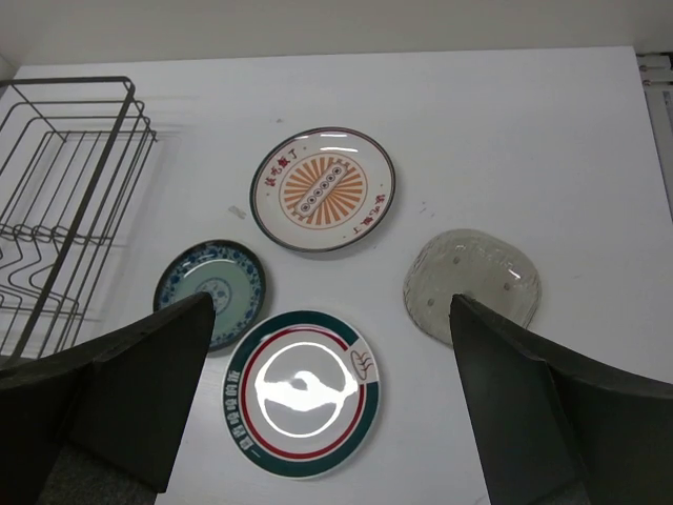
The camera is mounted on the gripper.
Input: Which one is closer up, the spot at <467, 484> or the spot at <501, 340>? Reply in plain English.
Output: Going with the spot at <501, 340>.
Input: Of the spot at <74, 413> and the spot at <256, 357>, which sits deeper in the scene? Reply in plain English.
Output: Farther: the spot at <256, 357>
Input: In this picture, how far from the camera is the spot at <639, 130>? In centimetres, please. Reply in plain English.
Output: Roughly 54.2 cm from the viewpoint.
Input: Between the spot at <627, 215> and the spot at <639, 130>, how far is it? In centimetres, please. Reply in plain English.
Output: approx 13.4 cm
